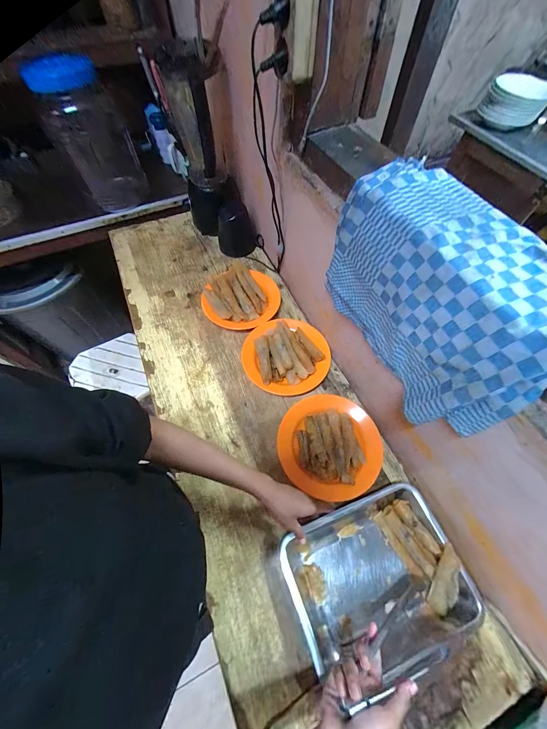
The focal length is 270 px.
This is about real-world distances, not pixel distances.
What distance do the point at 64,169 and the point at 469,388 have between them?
132.2 centimetres

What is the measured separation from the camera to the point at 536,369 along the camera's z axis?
0.893 feet

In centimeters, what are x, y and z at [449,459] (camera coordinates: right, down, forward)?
(27.5, 14.8, 42.9)

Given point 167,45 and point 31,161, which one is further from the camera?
point 31,161

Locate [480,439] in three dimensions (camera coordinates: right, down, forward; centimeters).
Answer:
(27.1, 9.8, 35.8)

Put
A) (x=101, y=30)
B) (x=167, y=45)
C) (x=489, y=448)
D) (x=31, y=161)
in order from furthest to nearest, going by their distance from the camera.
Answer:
(x=31, y=161) → (x=101, y=30) → (x=167, y=45) → (x=489, y=448)

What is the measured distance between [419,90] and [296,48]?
1.17m

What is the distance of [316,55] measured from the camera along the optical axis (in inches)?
15.52

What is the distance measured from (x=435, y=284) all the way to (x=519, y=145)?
1467 millimetres

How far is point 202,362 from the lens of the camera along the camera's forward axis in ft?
2.25

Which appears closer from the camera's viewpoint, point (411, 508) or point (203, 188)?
point (411, 508)

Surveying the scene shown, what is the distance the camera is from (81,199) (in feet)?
3.47

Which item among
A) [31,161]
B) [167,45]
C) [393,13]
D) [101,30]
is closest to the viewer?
[393,13]

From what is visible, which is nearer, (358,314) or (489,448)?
(489,448)

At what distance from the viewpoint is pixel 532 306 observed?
287mm

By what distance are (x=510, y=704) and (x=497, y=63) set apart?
9.288 feet

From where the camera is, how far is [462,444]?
38.8 cm

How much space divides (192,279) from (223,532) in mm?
667

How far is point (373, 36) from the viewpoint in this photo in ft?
1.39

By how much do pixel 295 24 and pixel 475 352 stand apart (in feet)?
1.58

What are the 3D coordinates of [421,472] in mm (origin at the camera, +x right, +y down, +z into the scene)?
(281, 205, 520)

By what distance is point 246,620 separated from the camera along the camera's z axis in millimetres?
457

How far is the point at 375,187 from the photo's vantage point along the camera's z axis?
1.298ft
